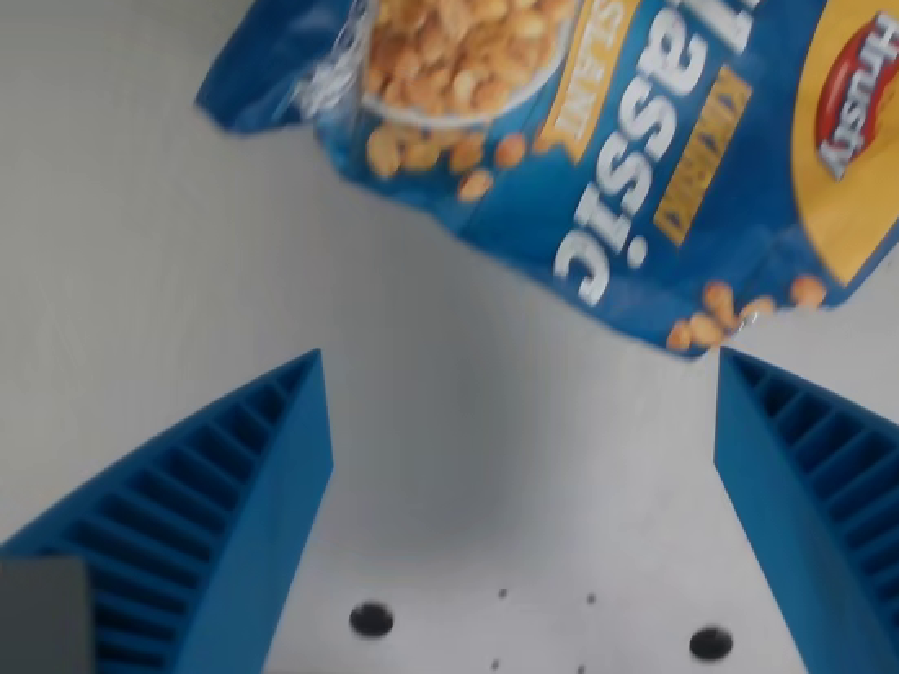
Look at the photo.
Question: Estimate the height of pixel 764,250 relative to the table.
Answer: 33 mm

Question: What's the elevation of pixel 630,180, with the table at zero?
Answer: 17 mm

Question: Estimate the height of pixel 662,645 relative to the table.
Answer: 0 mm

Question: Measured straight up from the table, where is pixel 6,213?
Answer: 0 mm

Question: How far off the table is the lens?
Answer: 327 mm

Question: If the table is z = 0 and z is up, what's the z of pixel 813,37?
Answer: 24 mm

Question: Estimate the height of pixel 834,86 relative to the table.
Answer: 26 mm

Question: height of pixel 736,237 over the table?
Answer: 30 mm

